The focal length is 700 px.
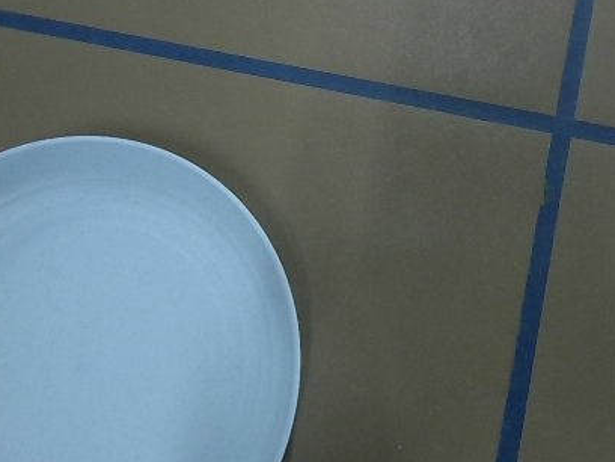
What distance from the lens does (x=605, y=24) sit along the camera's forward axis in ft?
1.232

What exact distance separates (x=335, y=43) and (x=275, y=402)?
19.7 cm

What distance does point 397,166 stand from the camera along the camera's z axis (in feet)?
1.222

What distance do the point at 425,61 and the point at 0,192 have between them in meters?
0.238

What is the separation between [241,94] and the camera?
39.1 centimetres

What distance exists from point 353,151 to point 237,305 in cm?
10.3

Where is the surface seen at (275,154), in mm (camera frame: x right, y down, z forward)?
(-18, -42, 382)

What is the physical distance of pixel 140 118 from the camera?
0.394 m

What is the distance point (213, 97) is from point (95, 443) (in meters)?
0.190

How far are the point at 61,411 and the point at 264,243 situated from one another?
0.133 m

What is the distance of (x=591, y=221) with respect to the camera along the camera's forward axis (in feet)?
1.166

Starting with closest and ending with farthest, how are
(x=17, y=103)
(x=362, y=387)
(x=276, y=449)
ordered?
1. (x=276, y=449)
2. (x=362, y=387)
3. (x=17, y=103)

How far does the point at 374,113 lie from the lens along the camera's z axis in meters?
0.380

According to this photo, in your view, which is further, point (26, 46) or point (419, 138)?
point (26, 46)

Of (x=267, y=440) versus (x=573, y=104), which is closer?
(x=267, y=440)

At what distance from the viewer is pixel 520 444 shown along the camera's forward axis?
339 mm

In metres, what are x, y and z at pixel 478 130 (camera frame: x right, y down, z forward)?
(0.093, -0.054, 0.371)

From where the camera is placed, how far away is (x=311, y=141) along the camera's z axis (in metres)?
0.381

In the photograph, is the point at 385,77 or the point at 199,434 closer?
the point at 199,434

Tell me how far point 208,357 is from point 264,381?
33 mm

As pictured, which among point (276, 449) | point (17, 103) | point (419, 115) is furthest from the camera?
point (17, 103)

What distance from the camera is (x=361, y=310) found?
36.1 cm

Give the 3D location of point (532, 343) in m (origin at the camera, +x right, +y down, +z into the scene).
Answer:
(0.113, 0.056, 0.347)
